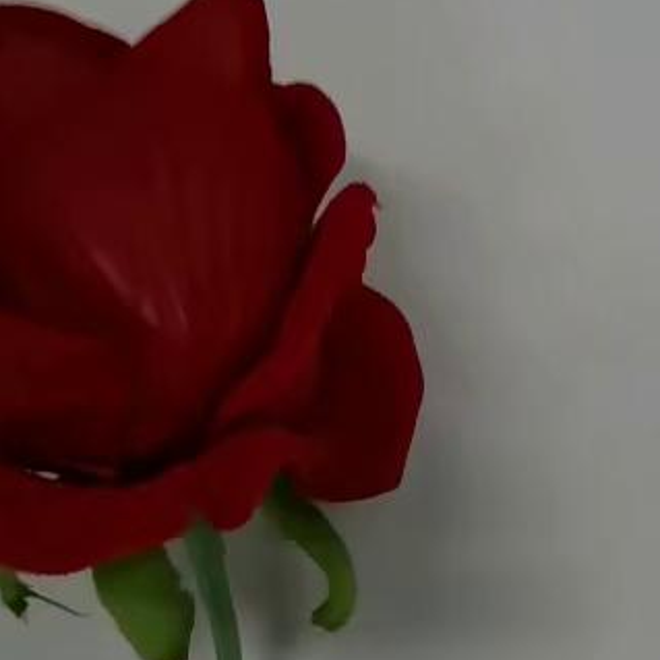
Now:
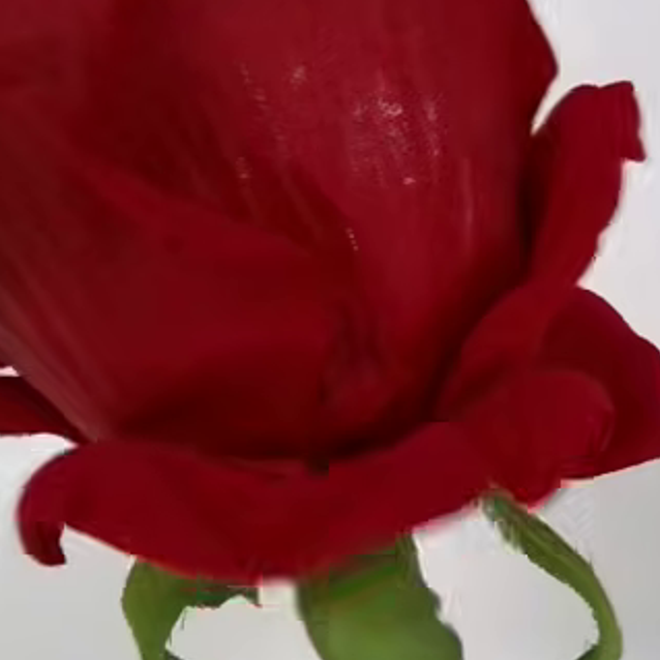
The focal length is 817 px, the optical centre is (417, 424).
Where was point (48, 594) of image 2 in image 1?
out of view
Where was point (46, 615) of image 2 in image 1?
out of view
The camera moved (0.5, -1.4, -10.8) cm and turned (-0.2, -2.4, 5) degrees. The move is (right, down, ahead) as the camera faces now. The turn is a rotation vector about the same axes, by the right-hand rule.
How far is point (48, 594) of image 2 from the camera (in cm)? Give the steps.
In image 1: out of view, so can't triangulate
Depth by eye ≈ 26.1 cm
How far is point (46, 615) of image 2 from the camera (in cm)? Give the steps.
In image 1: out of view, so can't triangulate
Depth by eye ≈ 26.1 cm
